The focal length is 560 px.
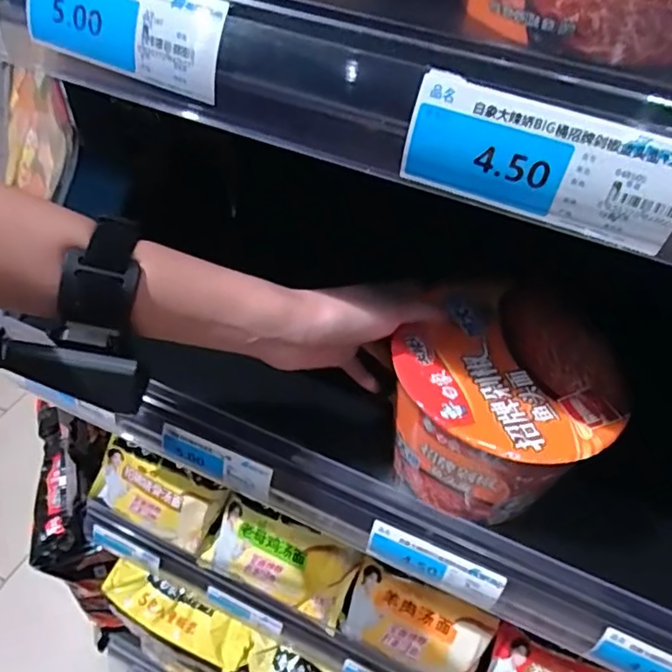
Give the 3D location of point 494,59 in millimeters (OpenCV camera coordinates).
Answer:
(54, -94, 193)

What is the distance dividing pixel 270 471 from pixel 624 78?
336mm

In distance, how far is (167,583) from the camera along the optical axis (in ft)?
2.33

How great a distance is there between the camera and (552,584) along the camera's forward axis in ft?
1.22

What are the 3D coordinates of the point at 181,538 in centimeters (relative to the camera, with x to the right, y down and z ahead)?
(-18.1, 23.6, 66.0)

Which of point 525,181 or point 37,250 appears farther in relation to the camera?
point 37,250

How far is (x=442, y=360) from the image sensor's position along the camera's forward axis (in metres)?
0.35

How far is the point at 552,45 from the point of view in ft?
0.62

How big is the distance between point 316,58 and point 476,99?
2.42 inches

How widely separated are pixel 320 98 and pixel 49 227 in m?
0.16

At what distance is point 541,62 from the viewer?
7.47 inches

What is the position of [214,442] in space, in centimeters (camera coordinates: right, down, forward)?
(-9.4, 8.2, 43.5)

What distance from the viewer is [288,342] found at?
325mm

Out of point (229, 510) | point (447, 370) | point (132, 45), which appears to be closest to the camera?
point (132, 45)

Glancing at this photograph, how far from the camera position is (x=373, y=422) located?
0.45m

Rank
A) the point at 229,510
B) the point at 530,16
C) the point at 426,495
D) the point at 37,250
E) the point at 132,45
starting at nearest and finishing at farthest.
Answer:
1. the point at 530,16
2. the point at 132,45
3. the point at 37,250
4. the point at 426,495
5. the point at 229,510

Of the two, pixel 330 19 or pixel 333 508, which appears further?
pixel 333 508

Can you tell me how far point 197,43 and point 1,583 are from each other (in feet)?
4.05

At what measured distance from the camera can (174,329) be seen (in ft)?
1.03

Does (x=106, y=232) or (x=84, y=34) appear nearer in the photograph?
(x=84, y=34)

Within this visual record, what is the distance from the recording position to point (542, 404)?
0.34 meters

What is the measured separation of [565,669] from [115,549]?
20.40 inches

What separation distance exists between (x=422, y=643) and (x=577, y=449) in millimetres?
361
